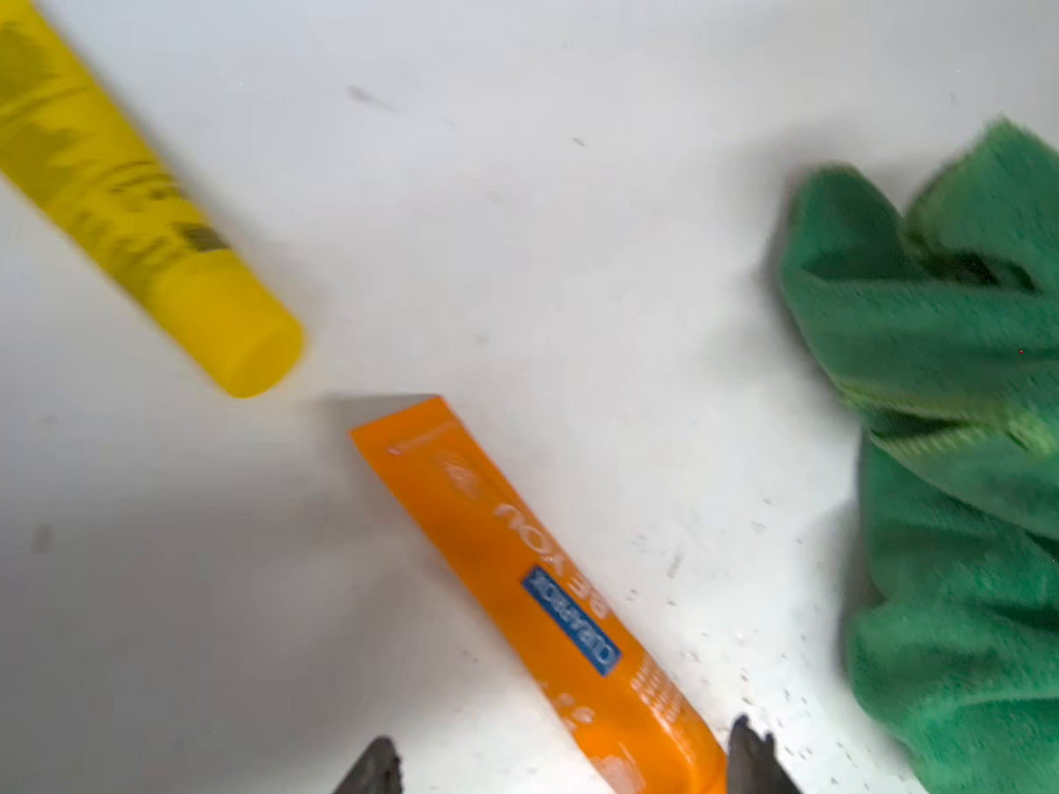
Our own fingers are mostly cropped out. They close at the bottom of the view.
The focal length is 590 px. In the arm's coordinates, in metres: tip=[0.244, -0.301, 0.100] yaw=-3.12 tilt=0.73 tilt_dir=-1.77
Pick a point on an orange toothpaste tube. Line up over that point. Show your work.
Orange toothpaste tube: at (540, 617)
Going straight down, the gripper lands at: (506, 673)
Offset right in the picture ≈ 0.007 m
Offset up in the picture ≈ 0.017 m
Picture right, in the arm's axes = (cos(yaw), sin(yaw)) = (cos(-3.12), sin(-3.12)) = (-1.000, -0.022)
Picture up, in the arm's axes = (-sin(yaw), cos(yaw)) = (0.022, -1.000)
Move = offset right × picture right + offset up × picture up = 0.007 × (-1.000, -0.022) + 0.017 × (0.022, -1.000) = (-0.007, -0.017) m
New position = tip + move = (0.244, -0.301) + (-0.007, -0.017) = (0.237, -0.318) m
Distance to move = √((-0.007)² + (-0.017)²) = 0.018 m
Lined up before moving (within 0.02 m)? 0.018 < 0.02, so yes
